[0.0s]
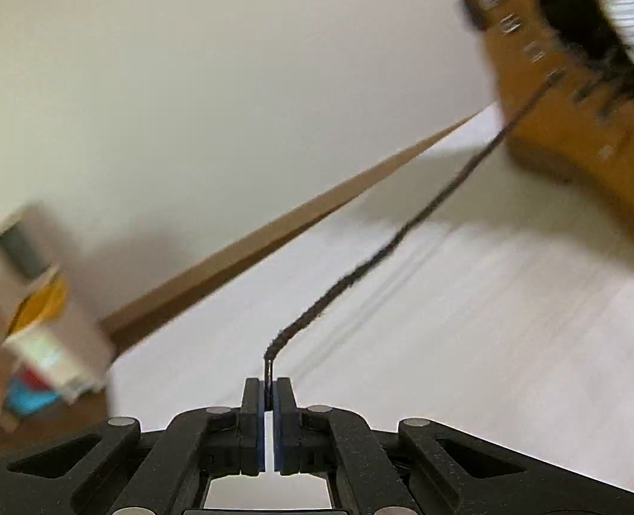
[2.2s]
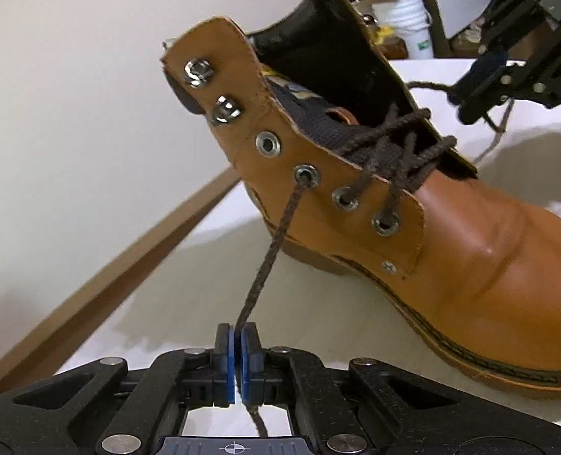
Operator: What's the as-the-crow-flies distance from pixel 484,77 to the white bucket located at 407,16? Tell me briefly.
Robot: I'd say 1.84 m.
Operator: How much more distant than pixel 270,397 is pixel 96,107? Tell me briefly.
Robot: About 1.17 m further away.
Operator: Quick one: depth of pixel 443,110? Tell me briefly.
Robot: Roughly 0.38 m.
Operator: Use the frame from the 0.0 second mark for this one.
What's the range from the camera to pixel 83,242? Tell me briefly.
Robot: Looks like 1.48 m.
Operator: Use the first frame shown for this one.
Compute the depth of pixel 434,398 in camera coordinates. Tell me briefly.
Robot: About 0.24 m from the camera.
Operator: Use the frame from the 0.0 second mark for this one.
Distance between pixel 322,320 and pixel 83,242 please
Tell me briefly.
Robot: Somewhere around 1.45 m.
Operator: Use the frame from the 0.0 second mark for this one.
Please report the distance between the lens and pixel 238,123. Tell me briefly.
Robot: Estimated at 1.48 m.
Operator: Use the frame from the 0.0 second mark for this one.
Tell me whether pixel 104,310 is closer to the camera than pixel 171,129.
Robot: no
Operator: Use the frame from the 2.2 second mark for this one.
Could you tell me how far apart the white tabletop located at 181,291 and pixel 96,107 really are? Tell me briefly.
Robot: Approximately 1.23 m.
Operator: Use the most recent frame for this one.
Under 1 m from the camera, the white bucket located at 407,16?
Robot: no
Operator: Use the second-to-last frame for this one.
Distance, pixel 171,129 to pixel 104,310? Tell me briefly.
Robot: Just about 0.77 m.
